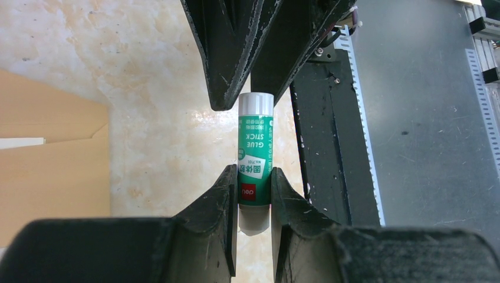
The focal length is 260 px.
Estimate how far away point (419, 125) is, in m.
0.458
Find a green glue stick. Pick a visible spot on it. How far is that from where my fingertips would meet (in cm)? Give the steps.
Where the fingertips would meet: pixel (254, 174), depth ≈ 14.9 cm
Green glue stick: pixel (256, 109), depth ≈ 13.3 cm
Ahead = object depth - fingertip depth = 13.3 - 14.9 = -1.6 cm
Right of the fingertips ≈ 0.1 cm
Down from the fingertips ≈ -3.6 cm
Total distance = √(ahead² + right² + down²) = √((-1.6)² + 0.1² + (-3.6)²) = 3.9 cm
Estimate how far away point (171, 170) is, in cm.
28.4
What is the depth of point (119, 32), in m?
0.291
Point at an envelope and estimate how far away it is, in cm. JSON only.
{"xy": [54, 173], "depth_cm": 24.1}
